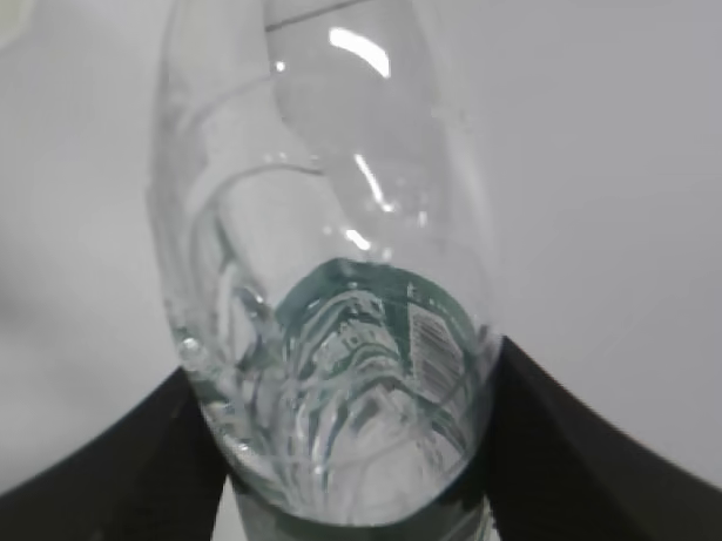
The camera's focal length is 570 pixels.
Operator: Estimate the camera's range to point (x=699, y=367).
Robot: Around 34.1 centimeters.
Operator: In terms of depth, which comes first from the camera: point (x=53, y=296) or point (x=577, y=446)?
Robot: Closer: point (x=577, y=446)
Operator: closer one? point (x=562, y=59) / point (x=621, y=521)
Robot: Point (x=621, y=521) is the nearer one.
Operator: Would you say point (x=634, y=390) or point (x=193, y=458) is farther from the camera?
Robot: Point (x=634, y=390) is farther.
